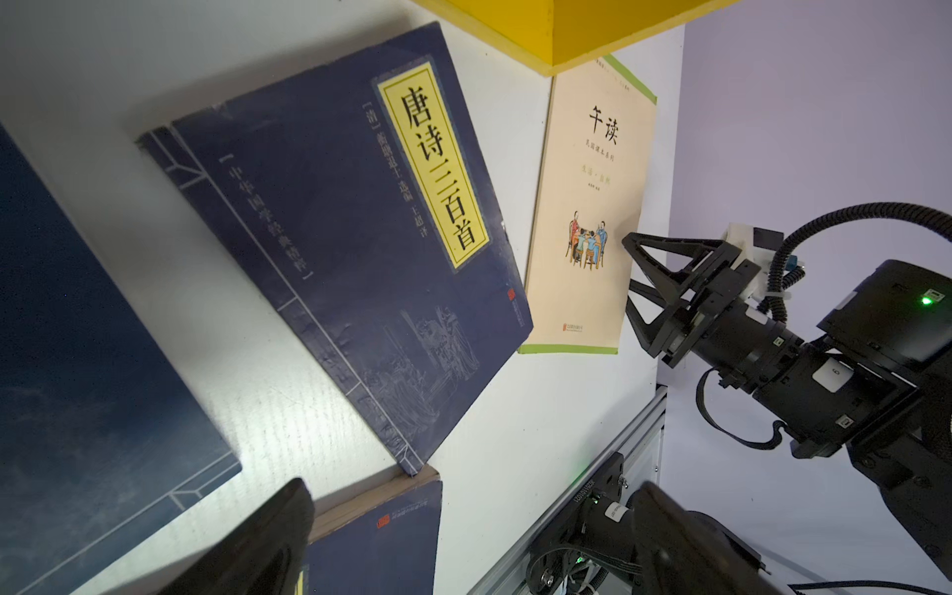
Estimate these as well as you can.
If a cloth were dragged sideways across the view toward the right, which would be the final one it met, the navy book at <332, 174> or the cream book at <600, 133>?
The cream book
Which side of the frame, right or left, would you cut away to lose the cream book at <600, 133> while keeping the navy book at <332, 174>?
Right
At a constant speed, which of the navy book at <332, 174> or the cream book at <600, 133> would the camera reach sooner if heading straight for it?
The navy book
In a depth map from this camera where larger values mean farther, would the cream book at <600, 133> have a smaller value than the navy book at <332, 174>?
No
